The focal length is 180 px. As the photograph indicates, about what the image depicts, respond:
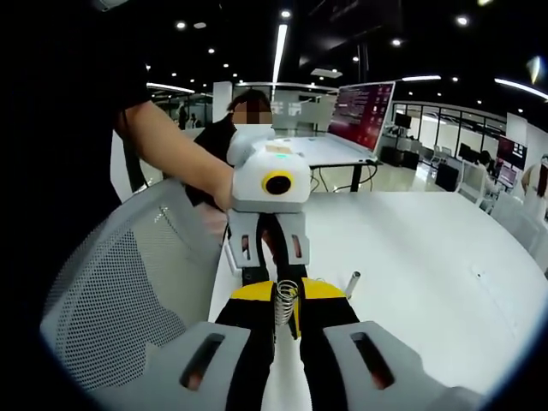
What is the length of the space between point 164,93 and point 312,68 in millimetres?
4754

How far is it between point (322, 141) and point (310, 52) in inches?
174.93

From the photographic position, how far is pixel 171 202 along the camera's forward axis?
259 millimetres

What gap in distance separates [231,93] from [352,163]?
221.26 inches

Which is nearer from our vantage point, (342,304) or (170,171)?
(342,304)

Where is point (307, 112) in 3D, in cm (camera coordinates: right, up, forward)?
(82.0, 281.2, 515.6)

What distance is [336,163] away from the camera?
1.470ft

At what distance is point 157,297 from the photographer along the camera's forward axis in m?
0.17

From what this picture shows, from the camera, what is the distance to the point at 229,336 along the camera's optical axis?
0.171ft

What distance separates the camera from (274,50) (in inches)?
130.87

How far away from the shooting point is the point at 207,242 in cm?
32.3

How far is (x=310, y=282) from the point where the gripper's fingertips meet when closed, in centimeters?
3.2

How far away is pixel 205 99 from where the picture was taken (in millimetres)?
4713

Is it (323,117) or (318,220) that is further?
(323,117)

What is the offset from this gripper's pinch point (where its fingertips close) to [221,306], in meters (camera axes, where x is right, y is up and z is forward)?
(-0.095, -0.094, 0.107)

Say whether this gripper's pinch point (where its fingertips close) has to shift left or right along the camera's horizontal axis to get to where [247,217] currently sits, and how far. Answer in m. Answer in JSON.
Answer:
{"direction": "left", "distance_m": 0.040}

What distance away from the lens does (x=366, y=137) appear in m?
0.47

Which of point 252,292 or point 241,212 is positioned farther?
point 241,212

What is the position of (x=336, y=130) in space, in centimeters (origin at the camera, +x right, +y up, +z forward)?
(21.6, 28.2, 64.9)

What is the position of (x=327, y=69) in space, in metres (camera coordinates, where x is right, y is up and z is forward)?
(1.325, 3.834, 4.108)

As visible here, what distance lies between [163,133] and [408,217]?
0.65m

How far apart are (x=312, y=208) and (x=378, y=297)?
314 millimetres

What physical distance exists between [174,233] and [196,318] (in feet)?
0.45

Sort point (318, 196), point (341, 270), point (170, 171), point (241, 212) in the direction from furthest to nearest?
point (318, 196) → point (341, 270) → point (170, 171) → point (241, 212)

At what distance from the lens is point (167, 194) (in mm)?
251

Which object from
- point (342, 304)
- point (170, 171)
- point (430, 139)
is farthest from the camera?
point (430, 139)

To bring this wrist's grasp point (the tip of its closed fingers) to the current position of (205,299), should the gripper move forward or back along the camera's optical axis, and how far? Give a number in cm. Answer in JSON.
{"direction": "forward", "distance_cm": 12.2}
